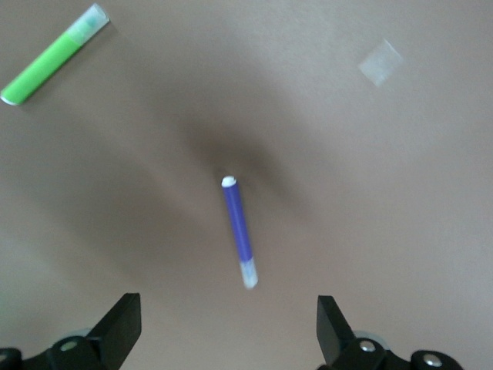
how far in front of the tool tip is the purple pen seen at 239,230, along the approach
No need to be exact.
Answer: 13 centimetres.
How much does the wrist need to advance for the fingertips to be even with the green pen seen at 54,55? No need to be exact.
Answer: 10 centimetres more.
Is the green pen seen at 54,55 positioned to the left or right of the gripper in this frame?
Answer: It's left for the green pen seen at 54,55.
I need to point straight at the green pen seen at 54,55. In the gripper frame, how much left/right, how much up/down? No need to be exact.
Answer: The gripper should go 15 centimetres left and 17 centimetres up.
